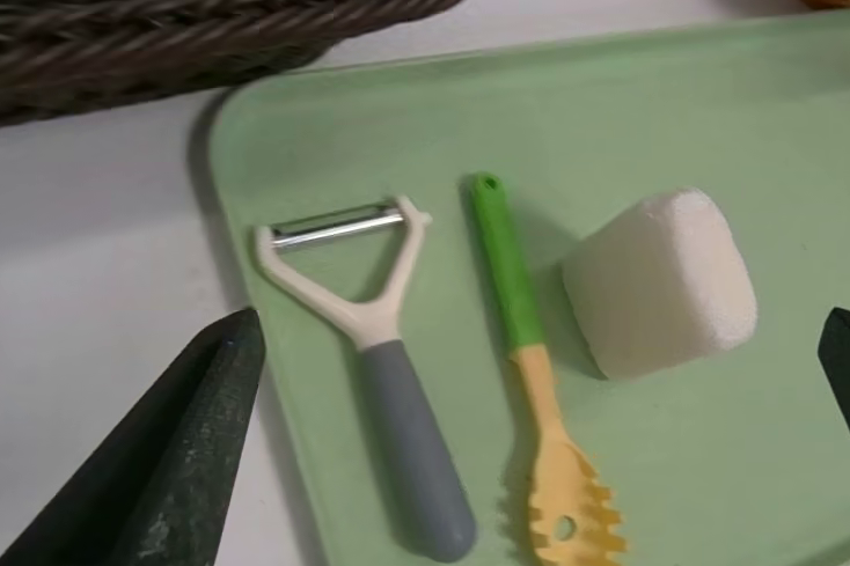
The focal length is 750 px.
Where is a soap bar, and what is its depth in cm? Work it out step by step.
Position in the image: (659, 288)
Edges: (630, 207), (685, 361)
Size in pixels = sqrt((685 - 630)^2 + (361 - 207)^2) = 164 px
Real size ≈ 5.8 cm
Distance = focal length * real size / size in pixels = 750 * 5.8 / 164 = 26.5 cm
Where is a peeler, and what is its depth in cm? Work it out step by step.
Position in the image: (422, 468)
Edges: (337, 212), (404, 514)
Size in pixels = sqrt((404 - 337)^2 + (514 - 212)^2) = 309 px
Real size ≈ 12.2 cm
Distance = focal length * real size / size in pixels = 750 * 12.2 / 309 = 29.6 cm
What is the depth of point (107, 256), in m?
0.27
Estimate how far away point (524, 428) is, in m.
0.31
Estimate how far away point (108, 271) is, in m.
0.27
